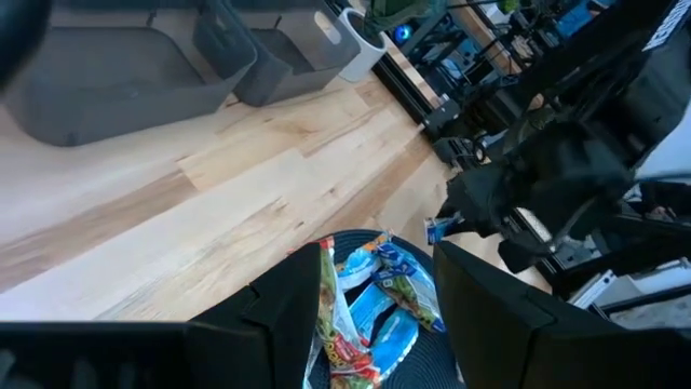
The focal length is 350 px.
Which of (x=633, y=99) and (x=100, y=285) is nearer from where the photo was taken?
(x=100, y=285)

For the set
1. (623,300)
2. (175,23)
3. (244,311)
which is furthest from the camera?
(623,300)

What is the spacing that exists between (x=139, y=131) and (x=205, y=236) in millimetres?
117

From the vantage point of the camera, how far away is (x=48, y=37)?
1.023 ft

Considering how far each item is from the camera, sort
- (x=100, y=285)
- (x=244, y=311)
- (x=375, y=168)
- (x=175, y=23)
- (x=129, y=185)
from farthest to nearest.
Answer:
(x=375, y=168), (x=175, y=23), (x=129, y=185), (x=100, y=285), (x=244, y=311)

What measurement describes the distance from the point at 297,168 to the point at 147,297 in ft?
0.722

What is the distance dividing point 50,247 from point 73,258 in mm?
16

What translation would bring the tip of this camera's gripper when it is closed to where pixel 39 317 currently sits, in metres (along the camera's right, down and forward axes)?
(-0.204, 0.056, 0.108)

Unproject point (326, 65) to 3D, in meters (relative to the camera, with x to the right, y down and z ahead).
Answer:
(-0.033, -0.204, 0.536)

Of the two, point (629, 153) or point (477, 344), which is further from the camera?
point (629, 153)

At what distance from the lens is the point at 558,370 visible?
2.09 inches

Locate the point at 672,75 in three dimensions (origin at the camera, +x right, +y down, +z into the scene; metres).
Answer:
(0.289, -0.110, 0.309)

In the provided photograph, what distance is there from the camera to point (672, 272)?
288.3 cm

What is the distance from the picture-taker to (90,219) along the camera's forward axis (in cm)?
26.1

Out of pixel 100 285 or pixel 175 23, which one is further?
pixel 175 23

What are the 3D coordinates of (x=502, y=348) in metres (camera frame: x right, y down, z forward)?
(0.030, 0.029, 0.068)

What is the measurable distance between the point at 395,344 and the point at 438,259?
0.933ft

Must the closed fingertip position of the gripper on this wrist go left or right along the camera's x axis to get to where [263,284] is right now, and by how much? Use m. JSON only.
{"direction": "left", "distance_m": 0.028}

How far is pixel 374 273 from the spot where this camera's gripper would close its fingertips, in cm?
27.3

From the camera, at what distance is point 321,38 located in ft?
1.758

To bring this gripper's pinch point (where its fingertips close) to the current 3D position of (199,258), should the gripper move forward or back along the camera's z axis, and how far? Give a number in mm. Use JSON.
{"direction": "forward", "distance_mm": 188}

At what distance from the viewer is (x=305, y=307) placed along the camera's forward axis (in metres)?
0.082

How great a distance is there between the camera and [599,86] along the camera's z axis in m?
0.320

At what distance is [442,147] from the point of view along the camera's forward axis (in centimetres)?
67.1

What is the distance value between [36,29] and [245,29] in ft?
0.590

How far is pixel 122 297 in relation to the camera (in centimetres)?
24.9

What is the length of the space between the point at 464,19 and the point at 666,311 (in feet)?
8.360
